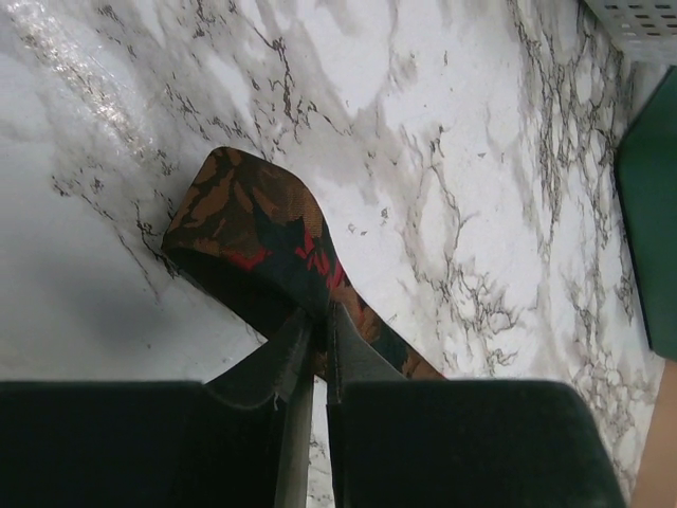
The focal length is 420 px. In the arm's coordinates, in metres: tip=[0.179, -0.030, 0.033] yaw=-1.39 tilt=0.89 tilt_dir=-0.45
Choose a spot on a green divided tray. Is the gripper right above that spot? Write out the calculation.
Green divided tray: pixel (647, 152)
Spot straight below the gripper: (286, 294)
Offset right in the picture ≈ 0.286 m
Offset up in the picture ≈ 0.065 m
Picture right, in the arm's axes = (cos(yaw), sin(yaw)) = (cos(-1.39), sin(-1.39)) = (0.180, -0.984)
Picture up, in the arm's axes = (-sin(yaw), cos(yaw)) = (0.984, 0.180)
Move = offset right × picture right + offset up × picture up = 0.286 × (0.180, -0.984) + 0.065 × (0.984, 0.180) = (0.115, -0.270) m
Goal = tip + move = (0.179, -0.030) + (0.115, -0.270) = (0.294, -0.300) m
Distance to move = √(0.115² + (-0.270)²) = 0.293 m
Lined up (within 0.02 m)? 0.293 ≥ 0.02, so no
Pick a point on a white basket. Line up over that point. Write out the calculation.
White basket: pixel (642, 26)
Spot straight below the gripper: (286, 294)
Offset right in the picture ≈ 0.226 m
Offset up in the picture ≈ 0.136 m
Picture right, in the arm's axes = (cos(yaw), sin(yaw)) = (cos(-1.39), sin(-1.39)) = (0.180, -0.984)
Picture up, in the arm's axes = (-sin(yaw), cos(yaw)) = (0.984, 0.180)
Move = offset right × picture right + offset up × picture up = 0.226 × (0.180, -0.984) + 0.136 × (0.984, 0.180) = (0.175, -0.198) m
Goal = tip + move = (0.179, -0.030) + (0.175, -0.198) = (0.354, -0.228) m
Distance to move = √(0.175² + (-0.198)²) = 0.264 m
Lined up already (within 0.02 m)? 0.264 ≥ 0.02, so no
